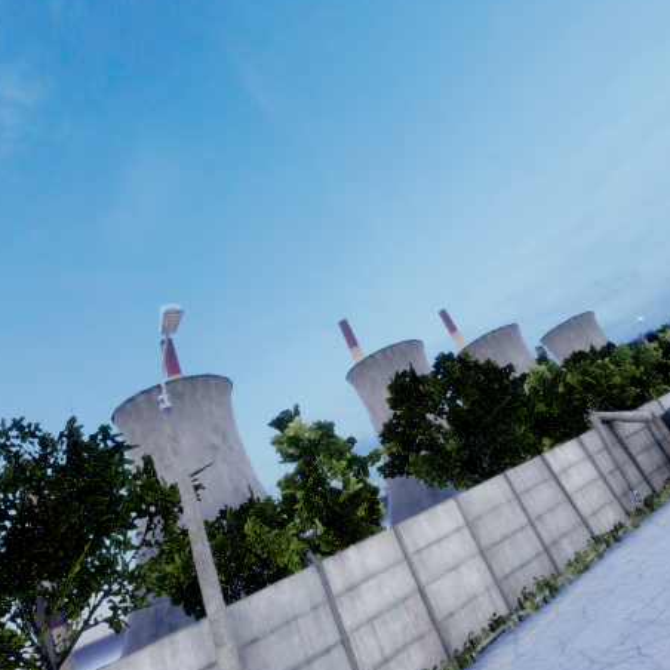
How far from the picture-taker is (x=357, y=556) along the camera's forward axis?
14.5 metres

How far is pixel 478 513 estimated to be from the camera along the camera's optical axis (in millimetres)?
17332

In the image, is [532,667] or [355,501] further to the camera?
[355,501]

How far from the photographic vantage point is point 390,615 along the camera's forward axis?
554 inches

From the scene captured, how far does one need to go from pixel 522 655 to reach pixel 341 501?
6.38 metres

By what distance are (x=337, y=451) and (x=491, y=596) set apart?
664 centimetres

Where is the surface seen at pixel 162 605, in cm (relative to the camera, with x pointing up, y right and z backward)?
(-4121, -2636, -7793)

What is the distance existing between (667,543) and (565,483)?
17.2 ft

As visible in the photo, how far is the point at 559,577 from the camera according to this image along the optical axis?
1747 centimetres

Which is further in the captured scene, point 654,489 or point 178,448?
point 654,489

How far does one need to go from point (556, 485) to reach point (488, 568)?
5737 mm

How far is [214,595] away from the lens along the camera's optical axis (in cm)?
1105

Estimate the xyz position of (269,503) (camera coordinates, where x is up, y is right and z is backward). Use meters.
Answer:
(-6.63, -2.59, -19.70)

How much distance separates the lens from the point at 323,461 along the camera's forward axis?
17328 mm

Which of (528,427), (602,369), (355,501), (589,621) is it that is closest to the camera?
(589,621)

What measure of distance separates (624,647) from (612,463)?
14378mm

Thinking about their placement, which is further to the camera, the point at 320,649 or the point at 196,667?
the point at 320,649

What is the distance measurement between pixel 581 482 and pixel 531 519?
165 inches

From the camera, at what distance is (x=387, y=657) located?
13487mm

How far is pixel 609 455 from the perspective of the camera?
22613mm

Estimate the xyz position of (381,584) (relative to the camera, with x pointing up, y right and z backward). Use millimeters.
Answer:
(-7152, 1377, -14430)

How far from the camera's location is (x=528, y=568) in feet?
56.1

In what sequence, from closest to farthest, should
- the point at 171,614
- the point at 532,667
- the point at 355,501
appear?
1. the point at 532,667
2. the point at 355,501
3. the point at 171,614
